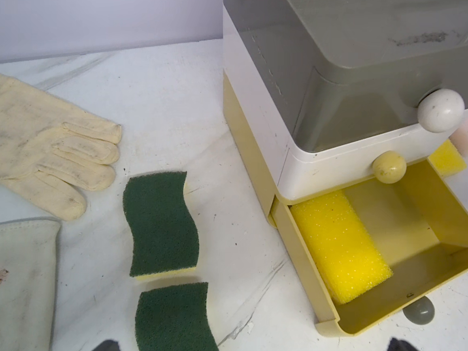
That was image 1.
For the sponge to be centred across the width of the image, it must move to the right.
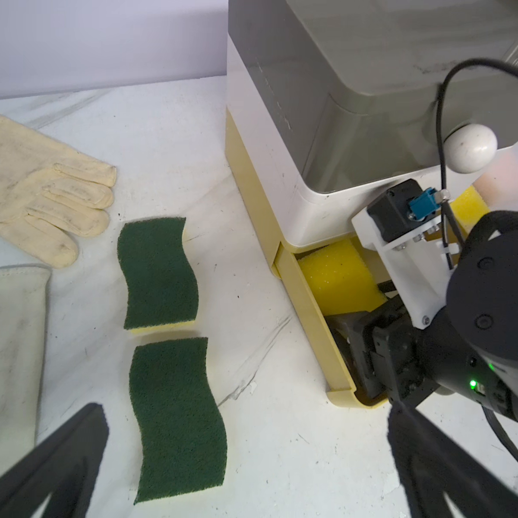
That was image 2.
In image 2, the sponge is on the left.
